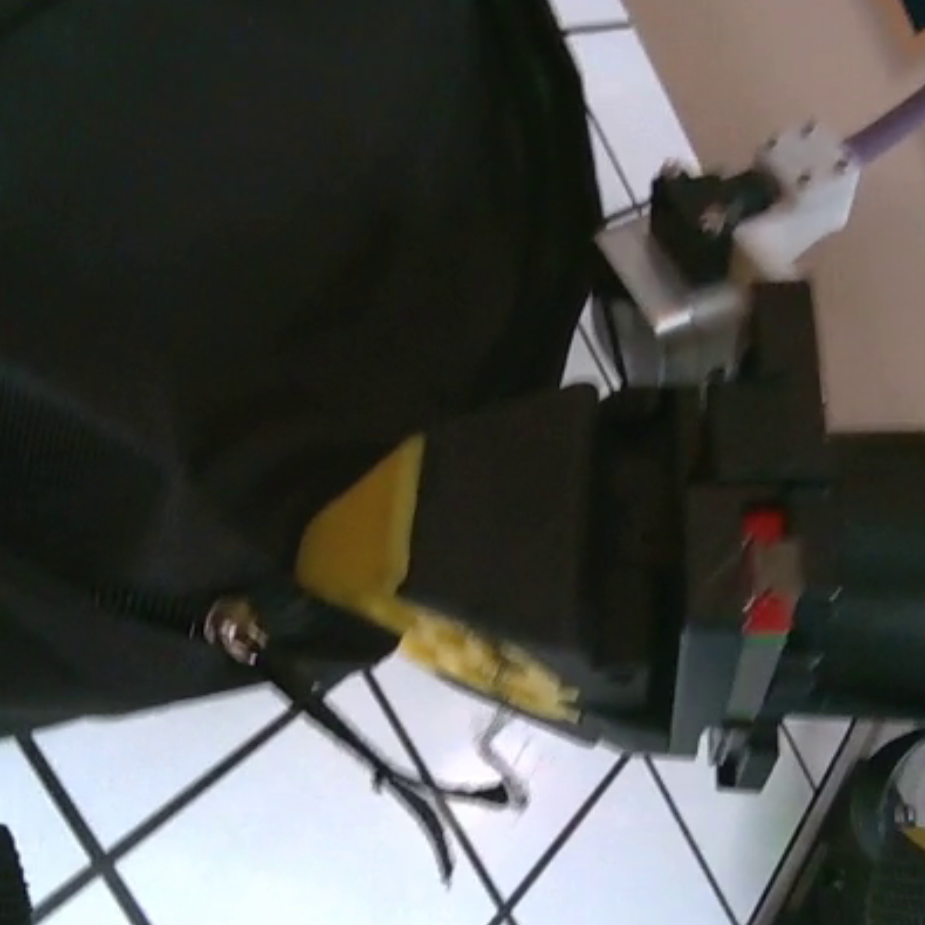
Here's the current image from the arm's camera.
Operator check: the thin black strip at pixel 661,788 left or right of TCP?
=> Right.
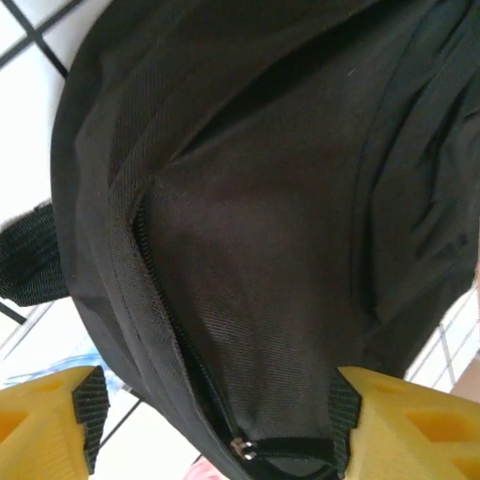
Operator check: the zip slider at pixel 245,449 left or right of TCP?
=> Right.
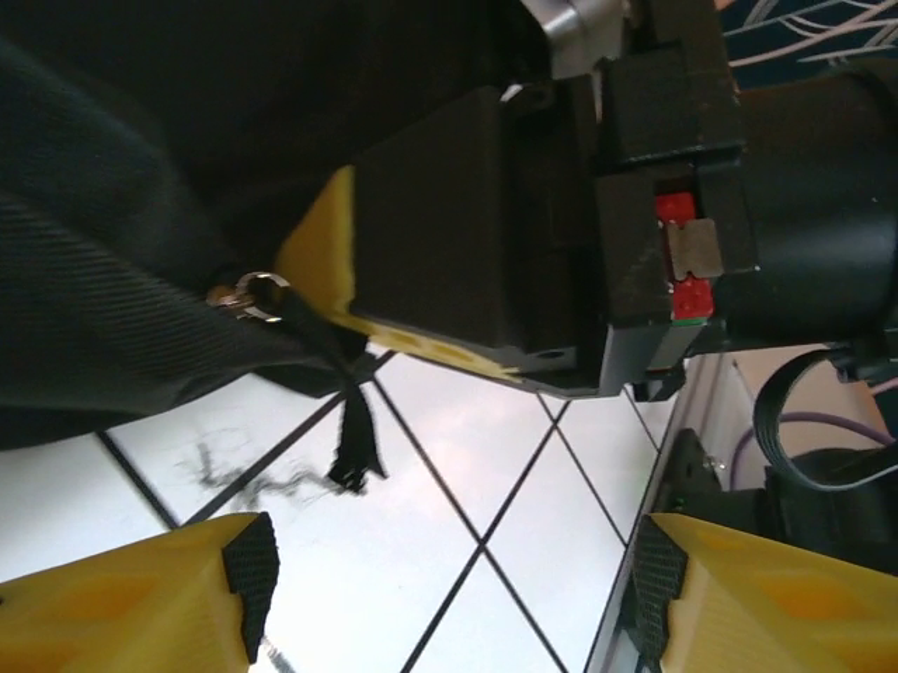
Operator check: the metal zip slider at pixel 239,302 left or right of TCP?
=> Left.
